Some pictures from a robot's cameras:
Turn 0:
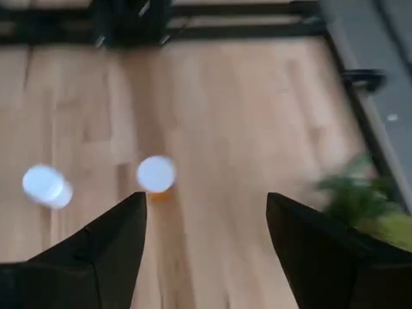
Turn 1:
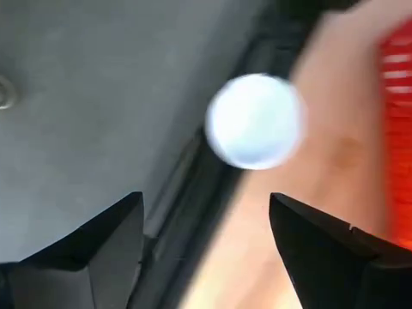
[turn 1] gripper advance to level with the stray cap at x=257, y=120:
3 cm
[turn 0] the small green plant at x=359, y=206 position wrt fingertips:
19 cm right; 11 cm down; 18 cm forward
